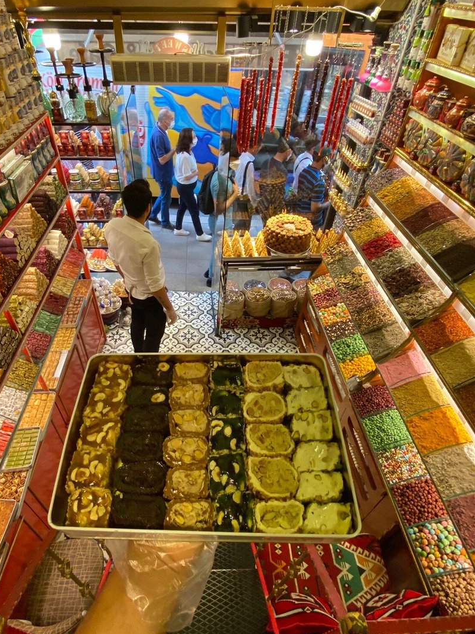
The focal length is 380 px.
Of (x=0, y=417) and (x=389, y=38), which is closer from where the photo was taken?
(x=0, y=417)

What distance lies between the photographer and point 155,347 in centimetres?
397

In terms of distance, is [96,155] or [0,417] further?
[96,155]

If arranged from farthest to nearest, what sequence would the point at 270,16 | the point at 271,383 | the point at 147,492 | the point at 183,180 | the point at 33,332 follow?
the point at 183,180
the point at 270,16
the point at 33,332
the point at 271,383
the point at 147,492

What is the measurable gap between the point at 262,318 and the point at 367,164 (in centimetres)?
218

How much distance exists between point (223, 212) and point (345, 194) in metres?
2.03

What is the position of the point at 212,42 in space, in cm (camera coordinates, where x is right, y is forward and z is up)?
(-35, 508, 362)

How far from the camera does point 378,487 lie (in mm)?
2853

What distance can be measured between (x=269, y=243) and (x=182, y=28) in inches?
103

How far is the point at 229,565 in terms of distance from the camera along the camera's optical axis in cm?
276

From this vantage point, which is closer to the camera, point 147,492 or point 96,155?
point 147,492

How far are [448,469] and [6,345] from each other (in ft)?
10.5

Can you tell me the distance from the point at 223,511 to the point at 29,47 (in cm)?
453

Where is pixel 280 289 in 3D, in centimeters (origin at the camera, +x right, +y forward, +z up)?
(51, 479, 33)

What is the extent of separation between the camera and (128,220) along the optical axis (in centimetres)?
307

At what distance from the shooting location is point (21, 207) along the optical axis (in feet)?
9.80

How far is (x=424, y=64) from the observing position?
339 centimetres

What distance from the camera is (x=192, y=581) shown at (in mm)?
1632

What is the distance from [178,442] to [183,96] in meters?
6.98

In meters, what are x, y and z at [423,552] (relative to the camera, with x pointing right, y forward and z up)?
(1.15, 2.44, -1.48)

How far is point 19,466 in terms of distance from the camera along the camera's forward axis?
2.61m

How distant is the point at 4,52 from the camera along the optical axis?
2.68m

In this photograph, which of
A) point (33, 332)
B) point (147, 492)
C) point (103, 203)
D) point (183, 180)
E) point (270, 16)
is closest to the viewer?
point (147, 492)
